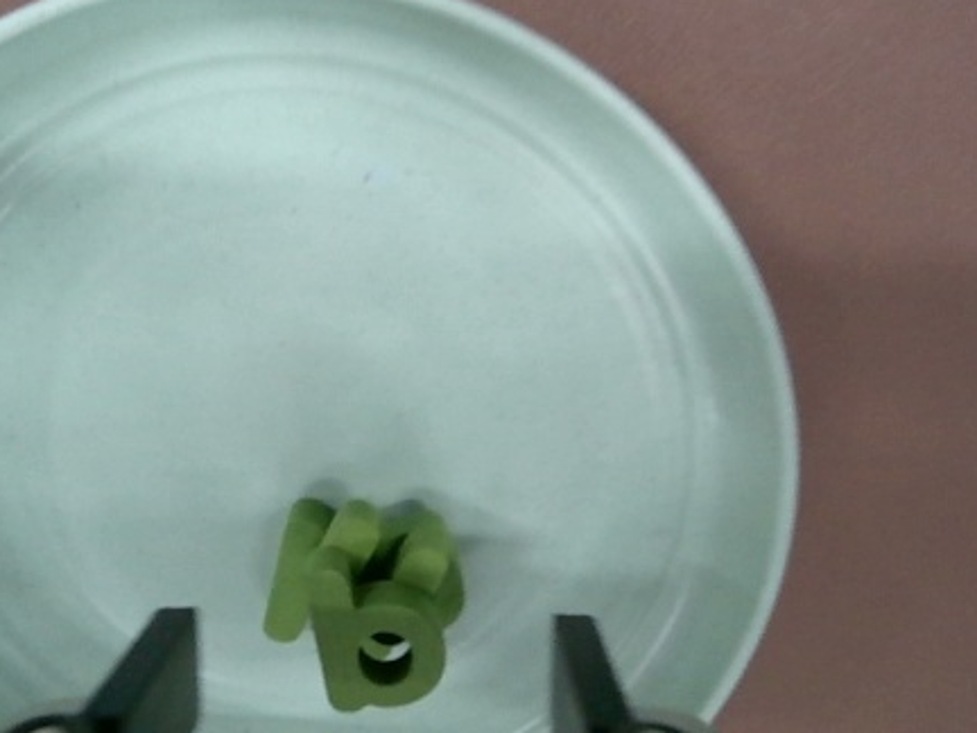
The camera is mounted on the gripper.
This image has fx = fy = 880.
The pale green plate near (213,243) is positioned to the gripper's left.
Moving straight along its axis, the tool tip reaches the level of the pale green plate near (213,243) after 18 millimetres.
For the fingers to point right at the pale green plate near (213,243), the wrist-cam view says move up.
